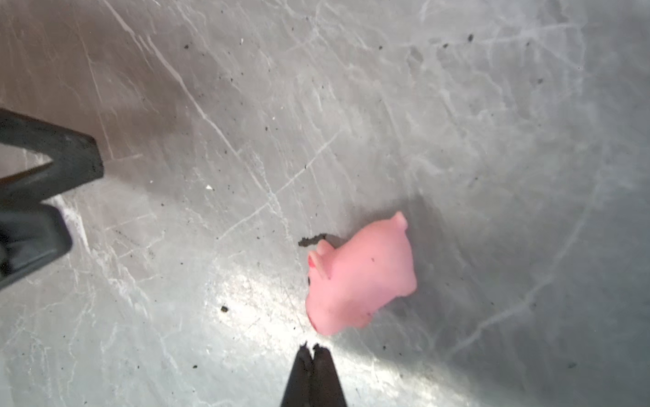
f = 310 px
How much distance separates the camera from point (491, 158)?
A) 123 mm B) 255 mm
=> A
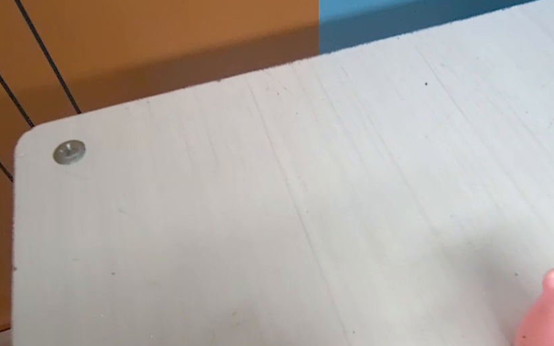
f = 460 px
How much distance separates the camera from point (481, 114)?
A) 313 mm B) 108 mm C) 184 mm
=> C
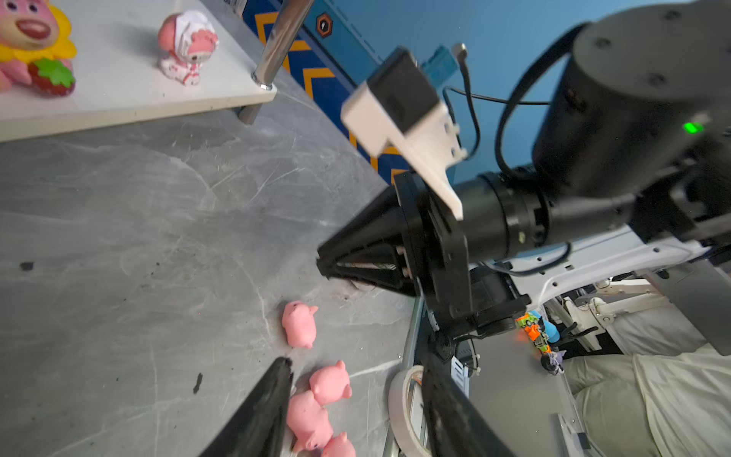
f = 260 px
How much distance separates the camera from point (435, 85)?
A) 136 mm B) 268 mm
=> A
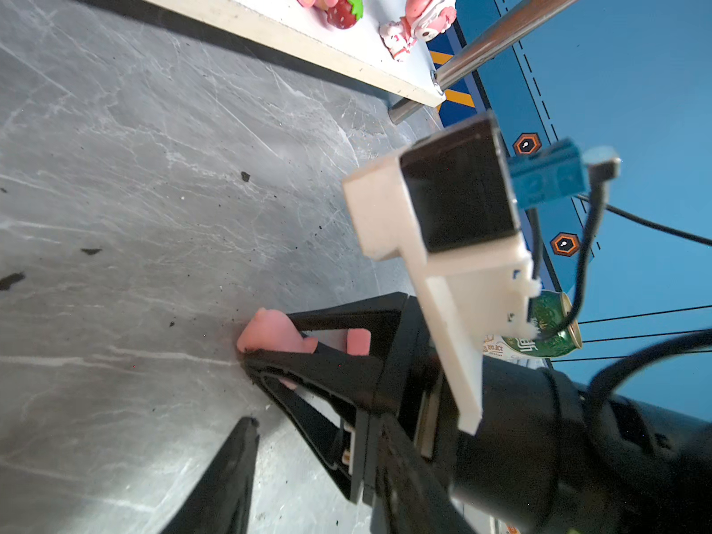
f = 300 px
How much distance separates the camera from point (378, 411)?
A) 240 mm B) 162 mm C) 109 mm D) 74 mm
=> C
